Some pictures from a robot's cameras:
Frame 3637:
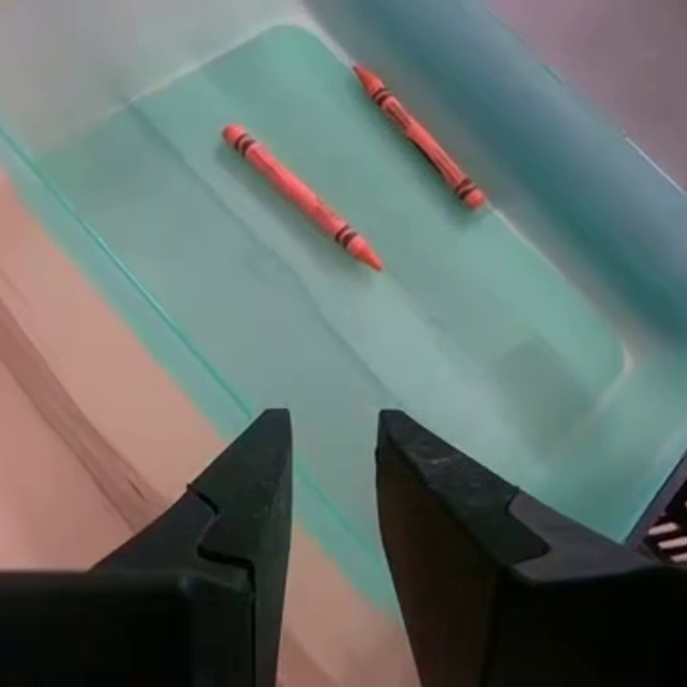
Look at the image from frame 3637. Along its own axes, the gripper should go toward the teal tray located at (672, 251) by 143 millimetres to the right and 2 millimetres up.
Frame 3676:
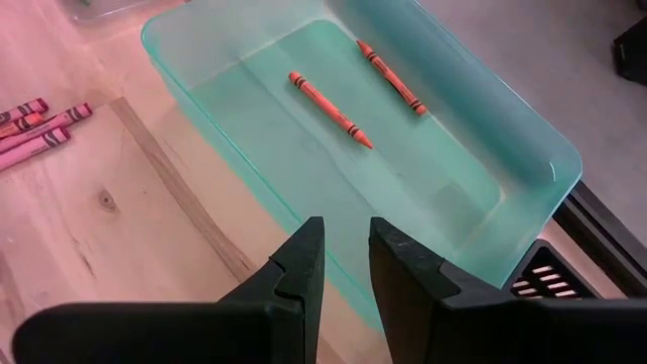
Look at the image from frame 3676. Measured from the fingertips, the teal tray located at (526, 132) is 205 millimetres away.
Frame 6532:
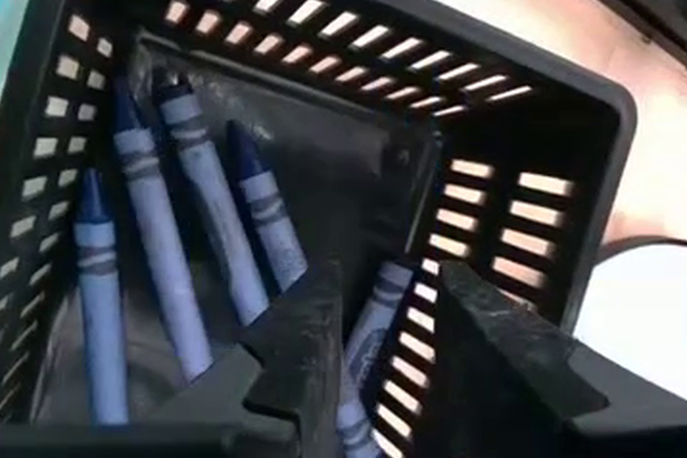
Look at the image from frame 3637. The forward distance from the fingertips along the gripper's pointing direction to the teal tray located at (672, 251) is 147 millimetres.
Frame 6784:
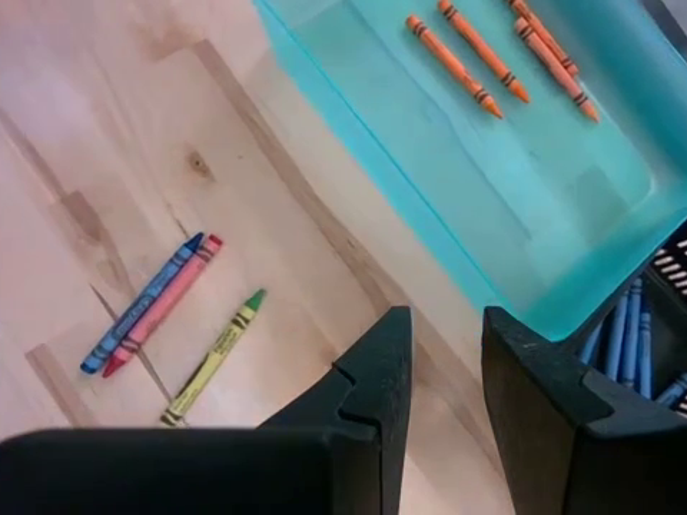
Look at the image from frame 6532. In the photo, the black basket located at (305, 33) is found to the left of the gripper.
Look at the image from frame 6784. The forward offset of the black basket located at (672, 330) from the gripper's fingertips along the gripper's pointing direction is 181 millimetres.
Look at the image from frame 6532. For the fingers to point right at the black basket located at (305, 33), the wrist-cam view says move up.
